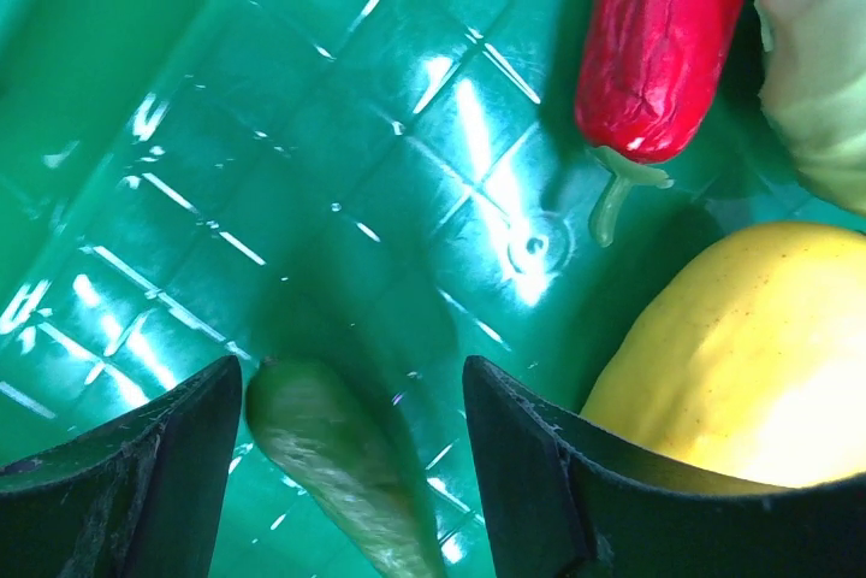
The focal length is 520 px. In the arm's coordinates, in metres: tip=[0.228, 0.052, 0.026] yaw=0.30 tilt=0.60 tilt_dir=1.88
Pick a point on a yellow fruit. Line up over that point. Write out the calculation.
Yellow fruit: pixel (735, 388)
Where the gripper would land: (353, 348)
Offset right in the picture ≈ 0.086 m
Offset up in the picture ≈ 0.009 m (measured in the arm's xy plane; from this camera angle, the point appears below the landing spot)
Picture right, in the arm's axes = (cos(yaw), sin(yaw)) = (cos(0.30), sin(0.30)) = (0.955, 0.296)
Picture up, in the arm's axes = (-sin(yaw), cos(yaw)) = (-0.296, 0.955)
Move = offset right × picture right + offset up × picture up = 0.086 × (0.955, 0.296) + 0.009 × (-0.296, 0.955) = (0.079, 0.034) m
Goal = tip + move = (0.228, 0.052) + (0.079, 0.034) = (0.307, 0.086) m
Distance to move = √(0.079² + 0.034²) = 0.086 m
Lined up before moving (within 0.02 m)? 0.086 ≥ 0.02, so no
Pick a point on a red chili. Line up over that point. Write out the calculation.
Red chili: pixel (657, 41)
Where the gripper would land: (353, 348)
Offset right in the picture ≈ 0.065 m
Offset up in the picture ≈ 0.081 m
Picture right, in the arm's axes = (cos(yaw), sin(yaw)) = (cos(0.30), sin(0.30)) = (0.955, 0.296)
Picture up, in the arm's axes = (-sin(yaw), cos(yaw)) = (-0.296, 0.955)
Move = offset right × picture right + offset up × picture up = 0.065 × (0.955, 0.296) + 0.081 × (-0.296, 0.955) = (0.038, 0.097) m
Goal = tip + move = (0.228, 0.052) + (0.038, 0.097) = (0.266, 0.149) m
Distance to move = √(0.038² + 0.097²) = 0.104 m
Lined up before moving (within 0.02 m)? 0.104 ≥ 0.02, so no
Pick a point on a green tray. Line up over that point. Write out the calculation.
Green tray: pixel (176, 186)
Where the gripper would land: (353, 348)
Offset right in the picture ≈ -0.049 m
Offset up in the picture ≈ 0.050 m
Picture right, in the arm's axes = (cos(yaw), sin(yaw)) = (cos(0.30), sin(0.30)) = (0.955, 0.296)
Picture up, in the arm's axes = (-sin(yaw), cos(yaw)) = (-0.296, 0.955)
Move = offset right × picture right + offset up × picture up = -0.049 × (0.955, 0.296) + 0.050 × (-0.296, 0.955) = (-0.062, 0.033) m
Goal = tip + move = (0.228, 0.052) + (-0.062, 0.033) = (0.166, 0.085) m
Distance to move = √((-0.062)² + 0.033²) = 0.070 m
Lined up before moving (within 0.02 m)? 0.070 ≥ 0.02, so no
